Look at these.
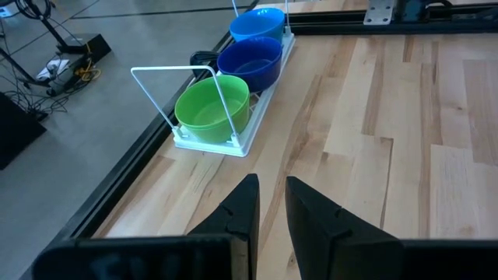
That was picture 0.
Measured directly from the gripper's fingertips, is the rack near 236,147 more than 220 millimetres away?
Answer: Yep.
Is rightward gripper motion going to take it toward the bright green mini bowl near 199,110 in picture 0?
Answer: Nope.
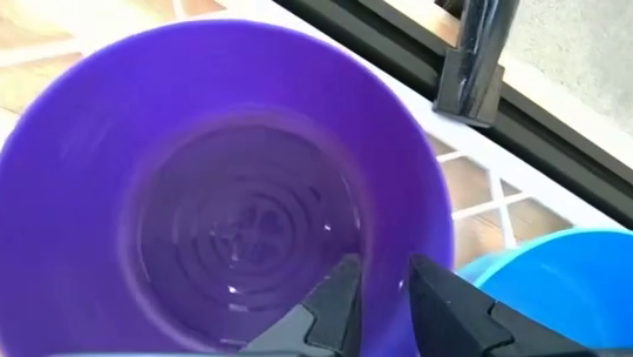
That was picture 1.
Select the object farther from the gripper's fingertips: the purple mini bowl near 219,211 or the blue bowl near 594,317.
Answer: blue bowl
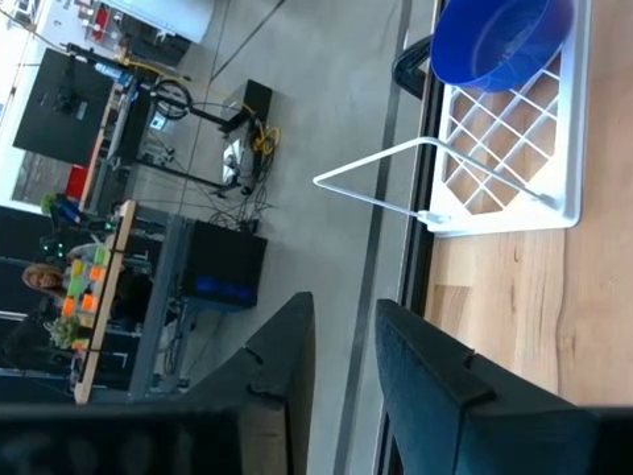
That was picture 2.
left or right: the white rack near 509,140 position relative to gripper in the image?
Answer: right
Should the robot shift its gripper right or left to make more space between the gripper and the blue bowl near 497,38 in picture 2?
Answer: left
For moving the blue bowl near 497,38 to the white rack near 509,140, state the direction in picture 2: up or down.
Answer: down
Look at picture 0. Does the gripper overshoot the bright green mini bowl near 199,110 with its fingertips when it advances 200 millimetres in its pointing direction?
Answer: Nope.
